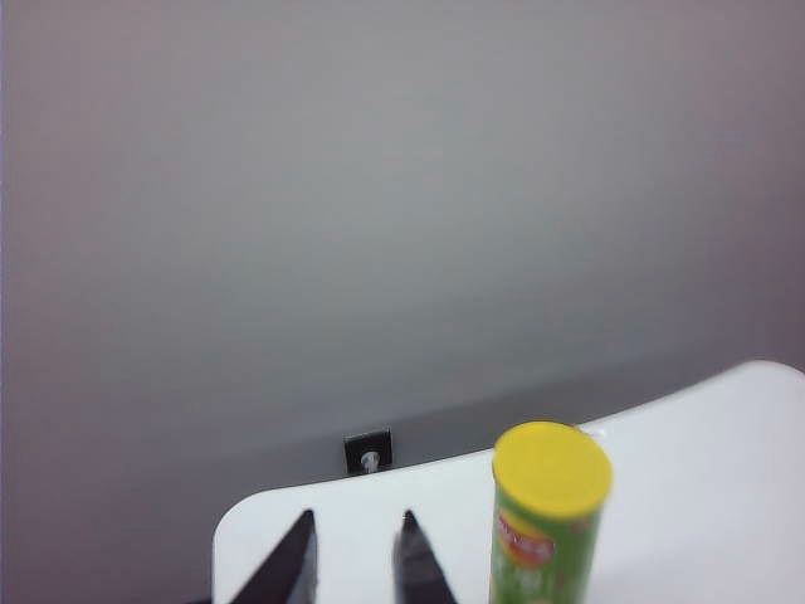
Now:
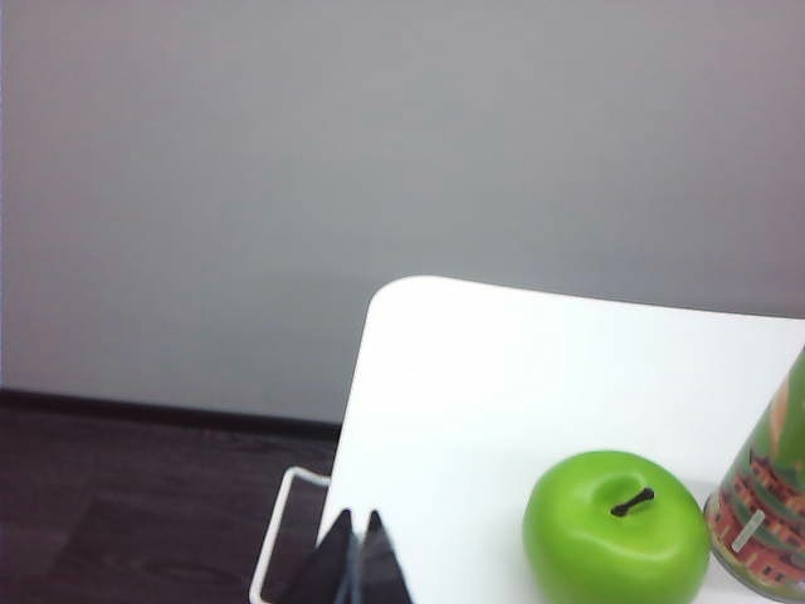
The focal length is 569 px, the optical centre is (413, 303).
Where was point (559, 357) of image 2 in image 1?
[370, 539]
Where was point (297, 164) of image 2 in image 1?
[110, 387]
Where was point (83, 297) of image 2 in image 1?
out of view
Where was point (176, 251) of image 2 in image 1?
[0, 495]
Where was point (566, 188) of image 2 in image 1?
[357, 343]
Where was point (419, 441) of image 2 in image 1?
out of view
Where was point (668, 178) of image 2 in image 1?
[431, 317]
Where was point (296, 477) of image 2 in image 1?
out of view
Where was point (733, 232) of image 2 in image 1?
[490, 341]
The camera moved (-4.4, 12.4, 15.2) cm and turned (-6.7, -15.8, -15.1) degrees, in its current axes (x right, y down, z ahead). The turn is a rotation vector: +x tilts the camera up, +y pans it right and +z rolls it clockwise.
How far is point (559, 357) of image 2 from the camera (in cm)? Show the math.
In image 1: (370, 539)
Lens distortion: small
Corrected for the turn = (370, 539) rotated by (6.7, 15.8, 15.1) degrees = (475, 467)
Disparity in y = 467 - 357 = 110 px
Pixels from centre = 467 - 303 = 164 px
Depth = (focal length · move down - pixels from centre · move ahead) / disparity = (569 · 12.4 - 164 · 15.2) / 110 = (7055.6 - 2492.8) / 110 = 4562.8 / 110 = 41.5 cm
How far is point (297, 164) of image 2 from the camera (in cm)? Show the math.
In image 1: (110, 387)
Lens distortion: small
Corrected for the turn = (110, 387) rotated by (6.7, 15.8, 15.1) degrees = (287, 261)
Disparity in y = 261 - 164 = 97 px
Pixels from centre = 261 - 303 = -42 px
Depth = (focal length · move down - pixels from centre · move ahead) / disparity = (569 · 12.4 - (-42) · 15.2) / 97 = (7055.6 - (-638.4)) / 97 = 7694 / 97 = 79.3 cm
